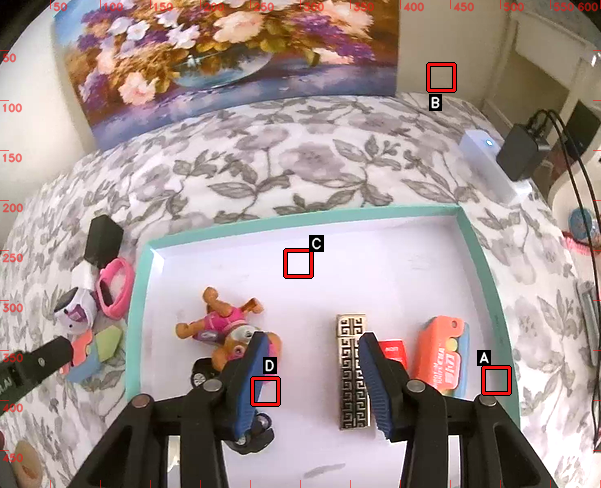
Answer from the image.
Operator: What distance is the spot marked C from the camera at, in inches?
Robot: 8.2in.
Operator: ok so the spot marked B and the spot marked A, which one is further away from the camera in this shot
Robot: The spot marked B.
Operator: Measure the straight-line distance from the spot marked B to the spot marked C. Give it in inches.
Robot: 19.8in.
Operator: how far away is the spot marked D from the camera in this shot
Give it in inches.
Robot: 6.2in.
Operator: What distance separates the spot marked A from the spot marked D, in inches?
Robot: 7.4in.
